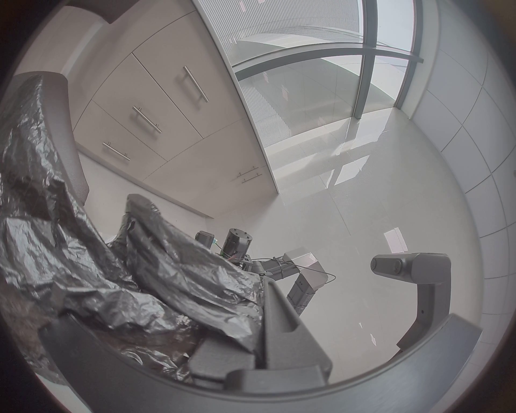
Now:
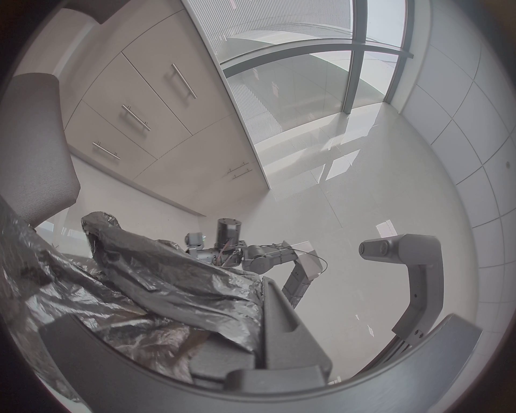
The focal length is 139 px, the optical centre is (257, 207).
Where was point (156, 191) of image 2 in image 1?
[165, 192]
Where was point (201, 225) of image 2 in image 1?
[208, 227]
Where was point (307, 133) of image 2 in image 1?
[316, 137]
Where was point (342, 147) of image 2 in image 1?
[352, 152]
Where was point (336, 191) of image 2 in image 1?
[345, 198]
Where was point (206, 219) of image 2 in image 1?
[213, 221]
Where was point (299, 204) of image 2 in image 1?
[307, 209]
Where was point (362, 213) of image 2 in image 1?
[370, 220]
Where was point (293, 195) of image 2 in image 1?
[302, 200]
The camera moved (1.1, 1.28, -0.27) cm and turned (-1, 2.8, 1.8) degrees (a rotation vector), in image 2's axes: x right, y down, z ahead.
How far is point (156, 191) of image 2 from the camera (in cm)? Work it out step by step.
Same point in image 1: (165, 192)
Lens distortion: too large to triangulate
Depth ≈ 76.3 cm
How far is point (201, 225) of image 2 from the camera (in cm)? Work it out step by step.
Same point in image 1: (208, 227)
Lens distortion: small
Corrected for the turn = (208, 227) rotated by (1, -2.8, -1.8) degrees = (201, 227)
Shift in y = 227 − 225 = 2 px, too small to triangulate
Depth ≈ 133.0 cm
